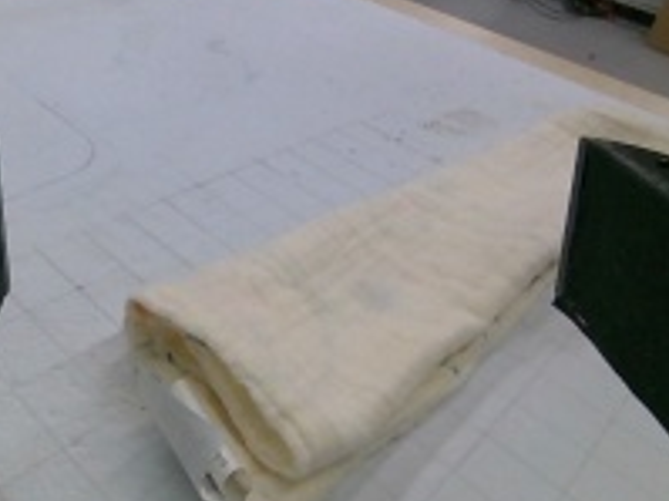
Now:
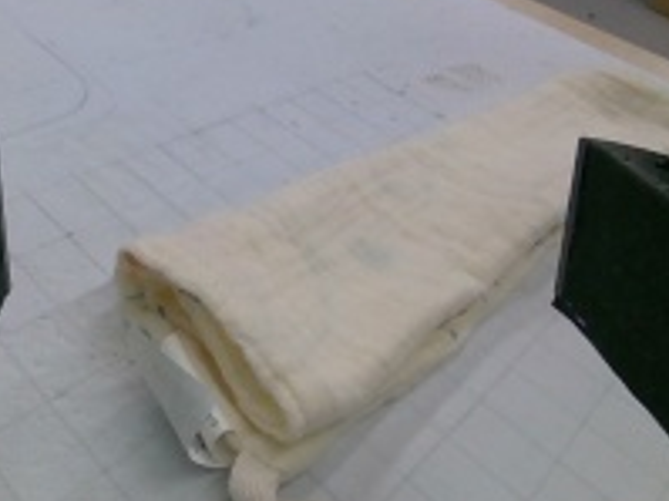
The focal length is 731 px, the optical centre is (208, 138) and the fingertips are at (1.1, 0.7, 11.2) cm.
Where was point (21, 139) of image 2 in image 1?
[30, 199]
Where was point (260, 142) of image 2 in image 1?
[262, 193]
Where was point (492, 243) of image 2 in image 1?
[490, 281]
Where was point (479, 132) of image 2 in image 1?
[475, 174]
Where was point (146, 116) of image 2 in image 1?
[150, 171]
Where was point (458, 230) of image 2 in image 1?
[457, 269]
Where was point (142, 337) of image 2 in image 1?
[153, 383]
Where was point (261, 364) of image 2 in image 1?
[267, 403]
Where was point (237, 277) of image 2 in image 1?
[241, 321]
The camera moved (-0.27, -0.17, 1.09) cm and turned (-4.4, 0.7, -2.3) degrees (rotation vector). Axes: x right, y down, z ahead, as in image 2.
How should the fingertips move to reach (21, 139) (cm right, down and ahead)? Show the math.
In image 1: (30, 199)
Lens distortion: small
With the camera's turn undone = (30, 199) rotated by (4.4, -0.7, 2.3) degrees = (20, 135)
Parallax in y = 135 - 139 = -4 px, too small to triangulate
Depth by eye ≈ 26.9 cm
Right of the camera = (x - centre x) × depth / focal length = (21 - 208) × 26.9 / 731 = -6.9 cm
Down from the camera = (y - centre y) × depth / focal length = (139 - 138) × 26.9 / 731 = 0.0 cm
From the fingertips = (right, down, depth) - fingertips = (-6.9, 0.0, 26.9) - (1.1, 0.7, 11.2) = (-8.0, -0.7, 15.7) cm
Between the fingers? no
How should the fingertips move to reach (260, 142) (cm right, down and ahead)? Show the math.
In image 1: (262, 193)
Lens distortion: small
With the camera's turn undone = (262, 193) rotated by (4.4, -0.7, 2.3) degrees = (252, 139)
Parallax in x = 252 - 260 = -8 px, too small to triangulate
Depth by eye ≈ 30.0 cm
Right of the camera = (x - centre x) × depth / focal length = (260 - 208) × 30.0 / 731 = 2.1 cm
Down from the camera = (y - centre y) × depth / focal length = (142 - 138) × 30.0 / 731 = 0.2 cm
From the fingertips = (right, down, depth) - fingertips = (2.1, 0.2, 30.0) - (1.1, 0.7, 11.2) = (1.0, -0.5, 18.8) cm
Between the fingers? no
